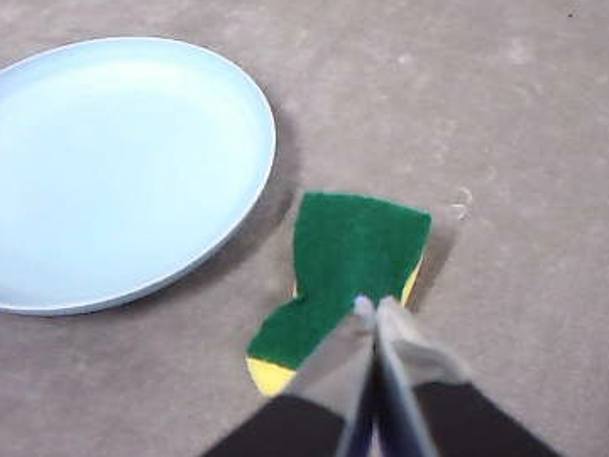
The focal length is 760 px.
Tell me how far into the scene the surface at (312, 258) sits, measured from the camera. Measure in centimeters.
36.9

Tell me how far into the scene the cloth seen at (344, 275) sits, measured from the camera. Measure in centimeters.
35.4

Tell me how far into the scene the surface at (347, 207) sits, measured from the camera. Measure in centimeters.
37.4

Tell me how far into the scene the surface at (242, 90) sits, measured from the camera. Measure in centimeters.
45.4

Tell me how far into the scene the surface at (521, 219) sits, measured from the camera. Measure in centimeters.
40.5

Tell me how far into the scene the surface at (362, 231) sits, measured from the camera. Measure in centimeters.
36.5

